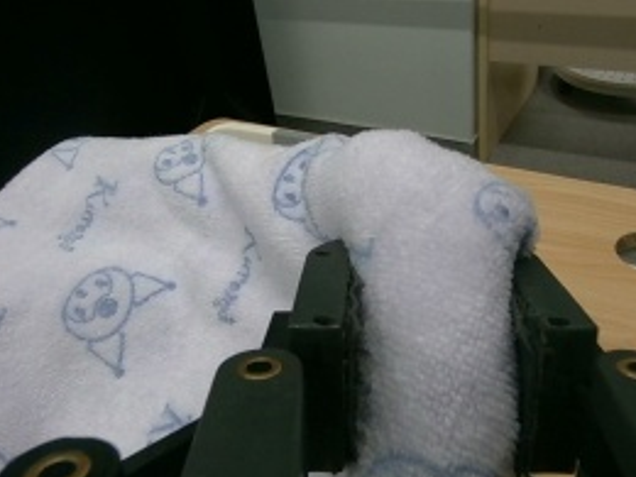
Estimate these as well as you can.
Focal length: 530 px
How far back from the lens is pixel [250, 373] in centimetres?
7 centimeters
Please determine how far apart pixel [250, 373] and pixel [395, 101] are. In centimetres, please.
159 centimeters
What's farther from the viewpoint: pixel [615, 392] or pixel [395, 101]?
pixel [395, 101]
